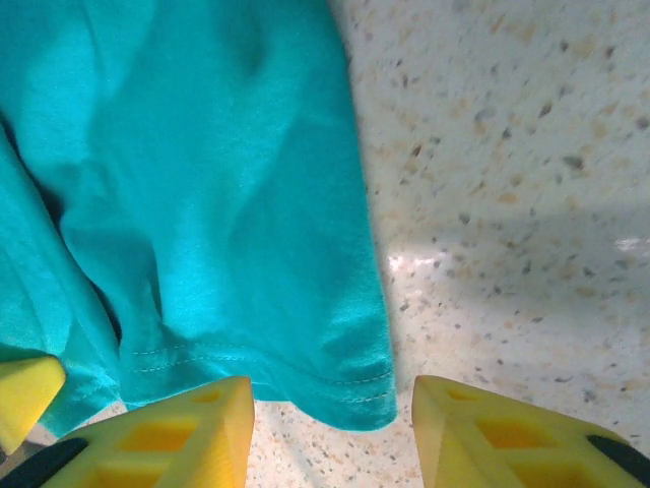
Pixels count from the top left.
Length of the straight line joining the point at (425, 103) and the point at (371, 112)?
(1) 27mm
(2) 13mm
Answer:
(2)
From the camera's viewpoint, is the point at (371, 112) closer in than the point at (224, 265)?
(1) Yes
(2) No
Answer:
(1)
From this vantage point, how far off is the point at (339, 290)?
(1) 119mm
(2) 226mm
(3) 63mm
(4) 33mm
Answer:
(1)
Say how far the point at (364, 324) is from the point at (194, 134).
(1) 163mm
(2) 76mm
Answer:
(2)
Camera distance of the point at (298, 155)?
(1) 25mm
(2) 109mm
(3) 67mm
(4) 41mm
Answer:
(2)
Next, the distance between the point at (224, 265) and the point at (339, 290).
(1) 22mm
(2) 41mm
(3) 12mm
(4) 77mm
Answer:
(2)
